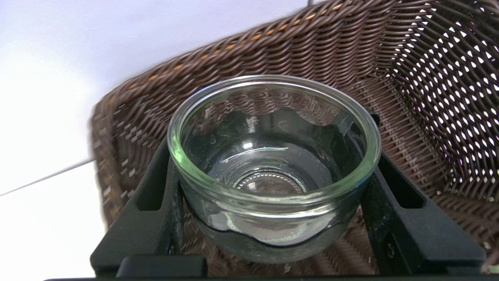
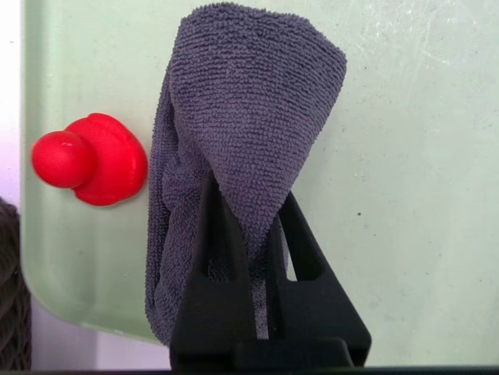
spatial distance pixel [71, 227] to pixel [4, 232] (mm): 34
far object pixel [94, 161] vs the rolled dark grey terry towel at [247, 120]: pixel [94, 161]
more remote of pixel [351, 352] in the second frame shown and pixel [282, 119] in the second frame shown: pixel [282, 119] in the second frame shown
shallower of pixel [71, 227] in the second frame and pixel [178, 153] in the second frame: pixel [178, 153] in the second frame
